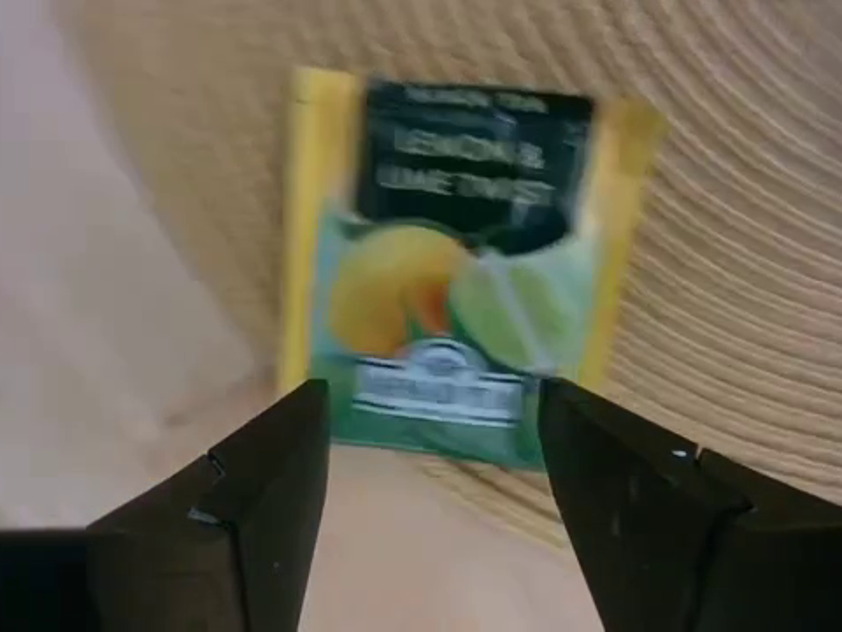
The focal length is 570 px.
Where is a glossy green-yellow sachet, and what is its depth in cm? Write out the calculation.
Pixel: (437, 272)
Endpoints: (444, 453), (480, 86)
Size in pixels = √((480 - 444)² + (453 - 86)²) = 369 px
True size ≈ 7.3 cm
Distance from the camera = focal length × true size / size in pixels = 570 × 7.3 / 369 = 11.3 cm
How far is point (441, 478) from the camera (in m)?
0.13
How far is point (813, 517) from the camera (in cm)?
6.1
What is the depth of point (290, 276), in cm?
11.6
